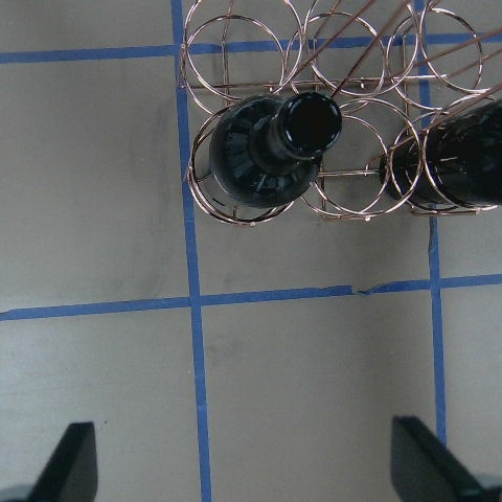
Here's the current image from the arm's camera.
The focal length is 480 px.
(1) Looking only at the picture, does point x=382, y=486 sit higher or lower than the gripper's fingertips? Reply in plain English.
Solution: In the picture, point x=382, y=486 appears lower than the gripper's fingertips.
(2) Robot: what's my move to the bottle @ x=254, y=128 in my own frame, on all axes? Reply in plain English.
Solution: I'd say 0.7 inches to the right, 4.6 inches up and 5.1 inches forward.
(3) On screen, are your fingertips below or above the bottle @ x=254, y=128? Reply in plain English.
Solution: In the image, the fingertips are below the bottle @ x=254, y=128.
